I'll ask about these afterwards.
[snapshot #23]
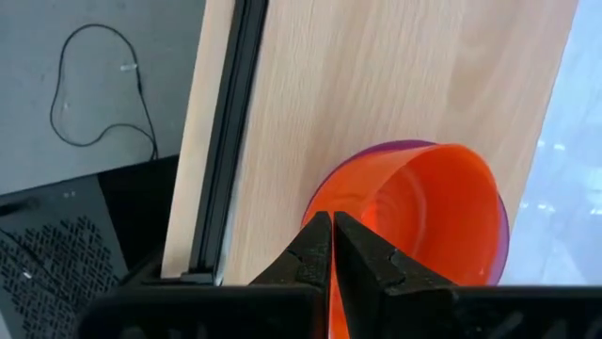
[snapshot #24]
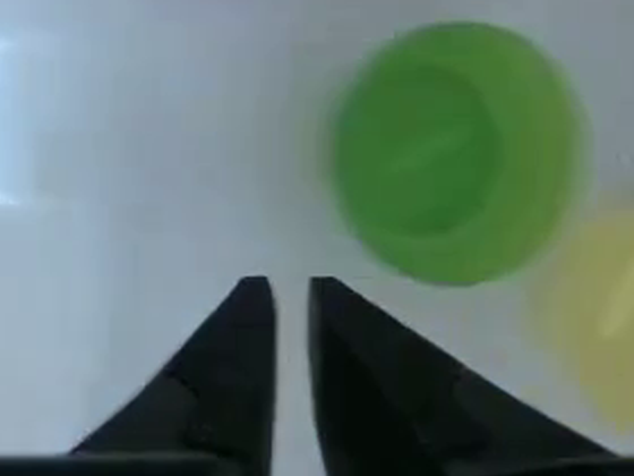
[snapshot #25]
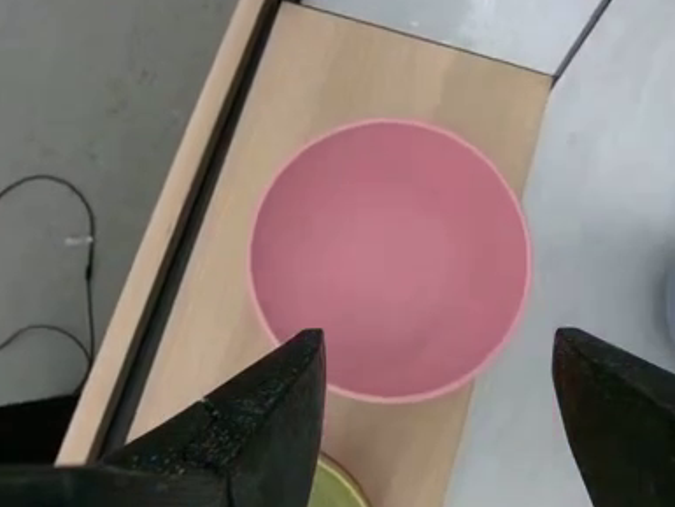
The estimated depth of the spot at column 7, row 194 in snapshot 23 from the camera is 0.504 m.
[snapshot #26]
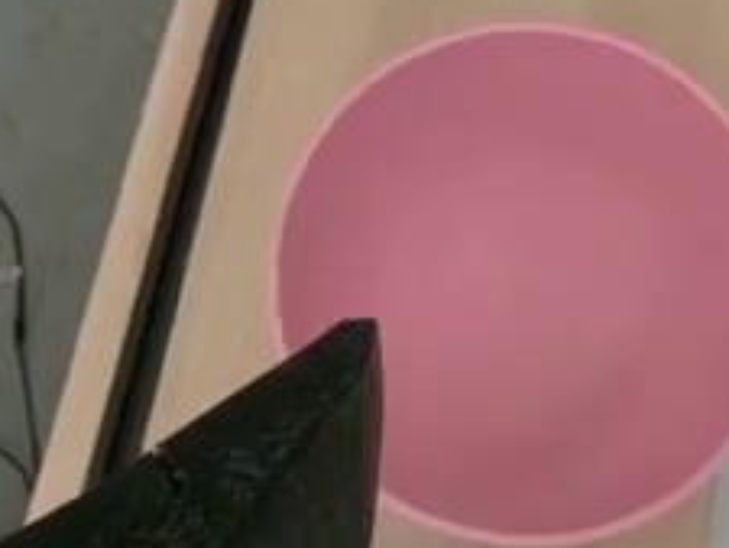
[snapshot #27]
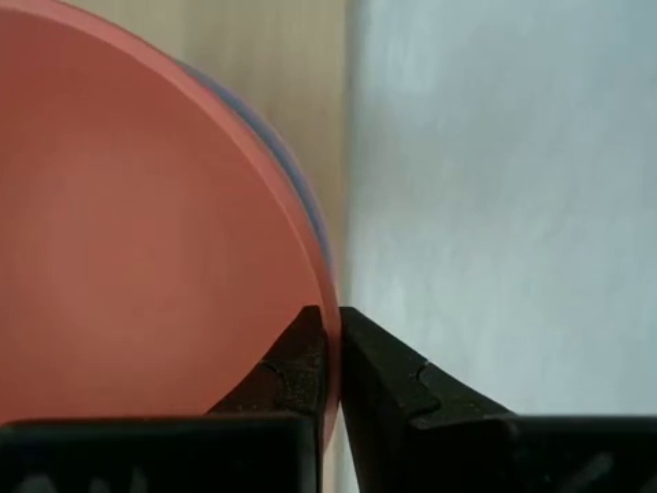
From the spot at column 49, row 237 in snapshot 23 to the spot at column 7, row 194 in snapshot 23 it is 0.095 m.
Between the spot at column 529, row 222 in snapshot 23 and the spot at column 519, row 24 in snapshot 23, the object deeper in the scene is the spot at column 529, row 222 in snapshot 23.
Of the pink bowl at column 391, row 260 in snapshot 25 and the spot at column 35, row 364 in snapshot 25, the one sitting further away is the spot at column 35, row 364 in snapshot 25.
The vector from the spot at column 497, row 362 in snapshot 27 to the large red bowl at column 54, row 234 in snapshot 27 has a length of 0.235 m.
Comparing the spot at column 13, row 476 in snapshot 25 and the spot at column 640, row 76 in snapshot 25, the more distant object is the spot at column 640, row 76 in snapshot 25.
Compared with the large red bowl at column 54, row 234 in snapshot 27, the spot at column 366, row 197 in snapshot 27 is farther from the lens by 0.115 m.
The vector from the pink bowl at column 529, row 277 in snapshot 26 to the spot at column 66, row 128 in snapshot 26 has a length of 1.098 m.
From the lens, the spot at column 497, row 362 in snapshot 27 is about 0.262 m away.
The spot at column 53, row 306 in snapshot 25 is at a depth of 1.270 m.
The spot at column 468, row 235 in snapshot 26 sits 0.362 m from the camera.
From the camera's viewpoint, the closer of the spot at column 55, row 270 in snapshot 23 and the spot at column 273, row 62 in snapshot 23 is the spot at column 273, row 62 in snapshot 23.
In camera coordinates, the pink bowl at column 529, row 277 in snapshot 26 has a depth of 0.364 m.
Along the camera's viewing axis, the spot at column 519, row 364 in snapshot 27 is 0.261 m out.
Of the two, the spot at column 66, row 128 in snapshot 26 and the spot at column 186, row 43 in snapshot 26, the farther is the spot at column 66, row 128 in snapshot 26.
